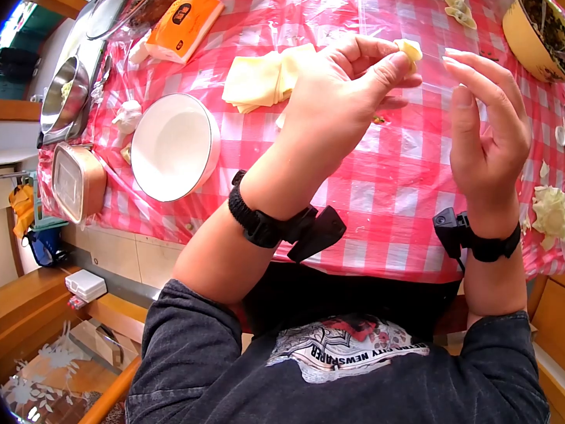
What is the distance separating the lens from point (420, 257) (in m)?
0.283

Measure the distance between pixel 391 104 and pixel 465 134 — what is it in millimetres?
80

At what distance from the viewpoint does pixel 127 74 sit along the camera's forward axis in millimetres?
311

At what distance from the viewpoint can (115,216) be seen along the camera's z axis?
36.1cm

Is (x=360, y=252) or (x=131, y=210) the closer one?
(x=360, y=252)

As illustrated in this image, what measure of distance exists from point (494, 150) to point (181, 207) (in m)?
0.376

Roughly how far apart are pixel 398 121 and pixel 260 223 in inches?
8.36

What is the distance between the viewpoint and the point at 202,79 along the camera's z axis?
0.964 ft

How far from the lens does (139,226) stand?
35.4 cm

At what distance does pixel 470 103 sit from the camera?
116 mm

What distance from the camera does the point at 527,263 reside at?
0.775ft

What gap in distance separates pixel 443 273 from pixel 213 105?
403 mm

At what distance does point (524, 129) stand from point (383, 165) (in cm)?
18.3

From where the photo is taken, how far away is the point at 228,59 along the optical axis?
11.29 inches

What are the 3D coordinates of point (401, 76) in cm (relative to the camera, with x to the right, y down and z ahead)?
(8.7, -10.6, 14.6)

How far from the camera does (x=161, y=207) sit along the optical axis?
13.45 inches

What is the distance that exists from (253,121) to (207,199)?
0.405 ft

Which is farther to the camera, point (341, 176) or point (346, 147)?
point (341, 176)

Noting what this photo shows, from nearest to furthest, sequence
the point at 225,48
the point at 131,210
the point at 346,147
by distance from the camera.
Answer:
1. the point at 346,147
2. the point at 225,48
3. the point at 131,210

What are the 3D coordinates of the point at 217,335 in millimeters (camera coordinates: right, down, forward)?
(-78, 138, 238)

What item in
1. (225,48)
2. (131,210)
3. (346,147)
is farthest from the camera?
(131,210)

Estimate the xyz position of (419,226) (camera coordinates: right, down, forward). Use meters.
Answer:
(0.180, 0.019, 0.278)
